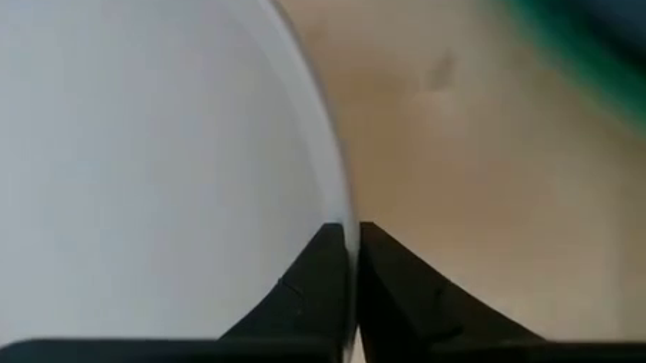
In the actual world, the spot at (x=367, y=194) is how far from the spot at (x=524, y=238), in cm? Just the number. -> 5.7
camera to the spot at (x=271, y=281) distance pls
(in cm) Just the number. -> 12.1
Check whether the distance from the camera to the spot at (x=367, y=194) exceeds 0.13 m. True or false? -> true
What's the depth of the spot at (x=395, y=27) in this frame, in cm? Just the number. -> 16.9
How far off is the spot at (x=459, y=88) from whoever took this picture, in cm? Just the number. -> 16.4
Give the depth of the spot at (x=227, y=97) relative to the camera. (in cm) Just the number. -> 11.4
